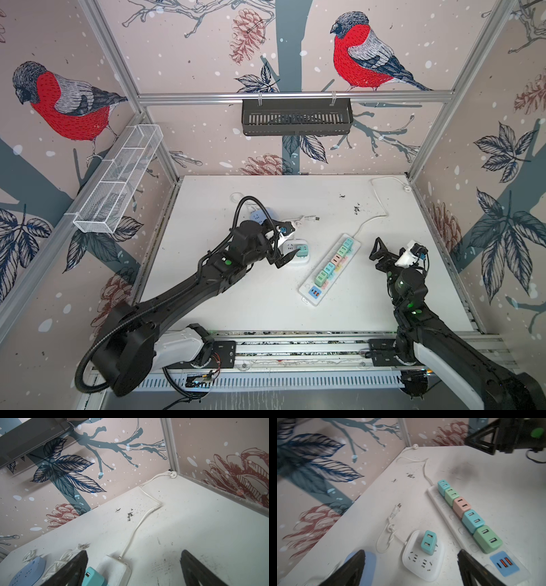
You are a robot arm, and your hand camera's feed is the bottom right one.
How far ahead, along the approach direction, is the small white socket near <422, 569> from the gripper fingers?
about 8.3 centimeters
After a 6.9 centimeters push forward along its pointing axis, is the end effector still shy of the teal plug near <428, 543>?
yes
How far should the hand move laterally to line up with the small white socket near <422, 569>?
right 3.3 centimeters
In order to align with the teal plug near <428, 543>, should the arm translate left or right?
right
